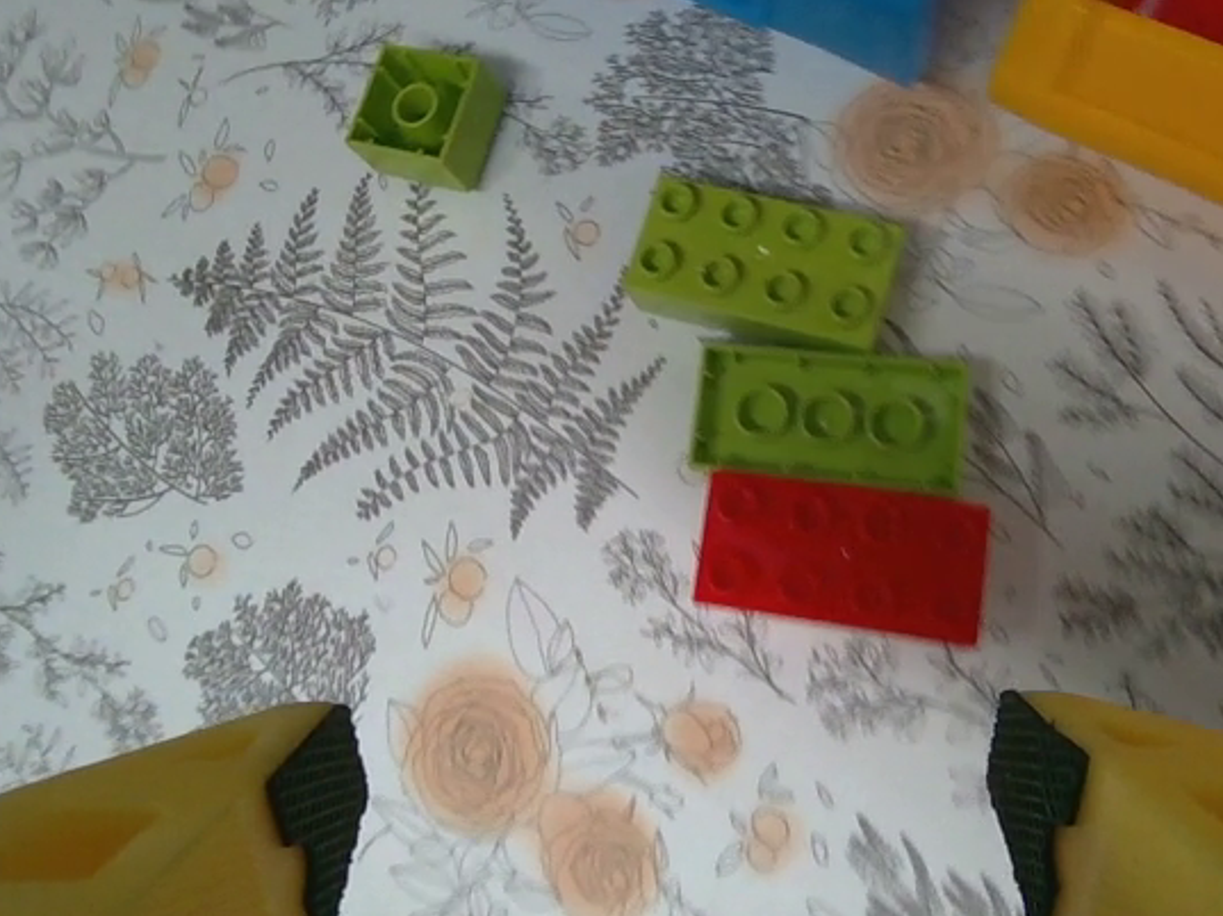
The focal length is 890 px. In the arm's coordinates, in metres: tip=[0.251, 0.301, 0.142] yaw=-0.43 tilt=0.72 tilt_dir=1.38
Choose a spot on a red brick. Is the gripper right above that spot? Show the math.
Red brick: pixel (843, 557)
Going straight down, the gripper lands at: (778, 681)
Error right in the picture ≈ 0.017 m
Error up in the picture ≈ 0.028 m
Picture right, in the arm's axes = (cos(yaw), sin(yaw)) = (cos(-0.43), sin(-0.43)) = (0.909, -0.417)
Picture up, in the arm's axes = (-sin(yaw), cos(yaw)) = (0.417, 0.909)
Move = error right × picture right + error up × picture up = 0.017 × (0.909, -0.417) + 0.028 × (0.417, 0.909) = (0.027, 0.018) m
Goal = tip + move = (0.251, 0.301) + (0.027, 0.018) = (0.278, 0.319) m
Length of the move = √(0.027² + 0.018²) = 0.032 m
Lined up (within 0.02 m)? 0.032 ≥ 0.02, so no
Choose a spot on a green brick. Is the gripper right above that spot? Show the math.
Green brick: pixel (830, 413)
Going straight down, the gripper lands at: (778, 681)
Error right in the picture ≈ 0.016 m
Error up in the picture ≈ 0.063 m
Picture right, in the arm's axes = (cos(yaw), sin(yaw)) = (cos(-0.43), sin(-0.43)) = (0.909, -0.417)
Picture up, in the arm's axes = (-sin(yaw), cos(yaw)) = (0.417, 0.909)
Move = error right × picture right + error up × picture up = 0.016 × (0.909, -0.417) + 0.063 × (0.417, 0.909) = (0.041, 0.051) m
Goal = tip + move = (0.251, 0.301) + (0.041, 0.051) = (0.292, 0.352) m
Length of the move = √(0.041² + 0.051²) = 0.065 m
Lined up (within 0.02 m)? 0.065 ≥ 0.02, so no
